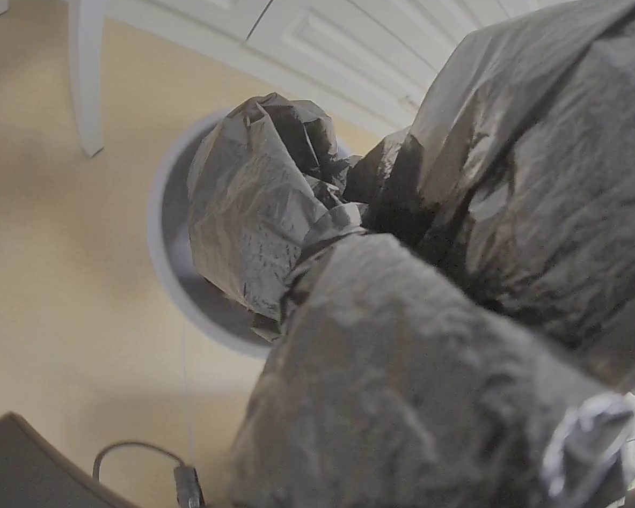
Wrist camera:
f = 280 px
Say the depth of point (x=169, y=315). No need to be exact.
38 cm

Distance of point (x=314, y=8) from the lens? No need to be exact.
35 cm

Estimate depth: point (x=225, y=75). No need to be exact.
48 cm

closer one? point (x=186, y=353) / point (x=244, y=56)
point (x=186, y=353)

